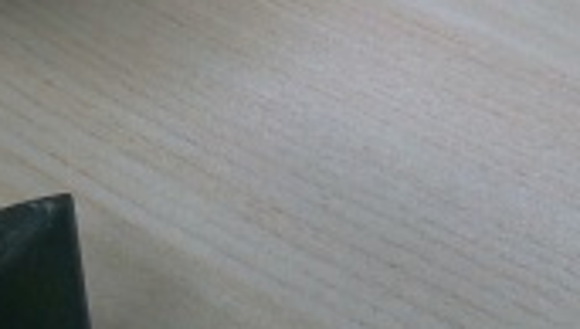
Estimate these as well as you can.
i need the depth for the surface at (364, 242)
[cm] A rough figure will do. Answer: 10 cm
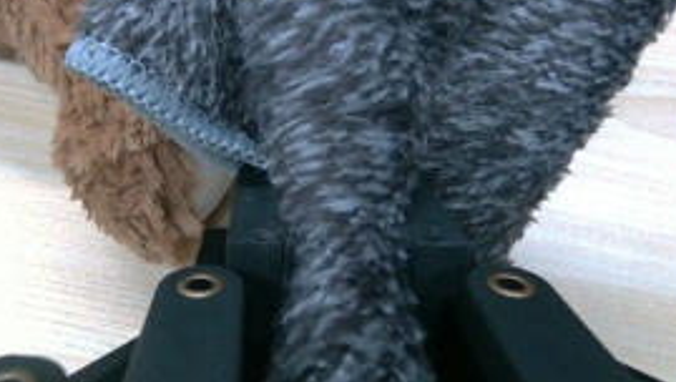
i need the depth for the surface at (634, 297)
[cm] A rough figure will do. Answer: 17 cm
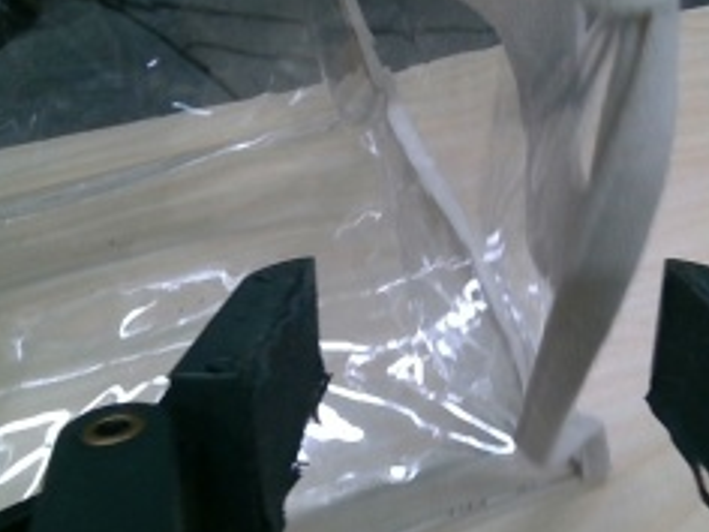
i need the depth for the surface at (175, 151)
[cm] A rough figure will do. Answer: 32 cm
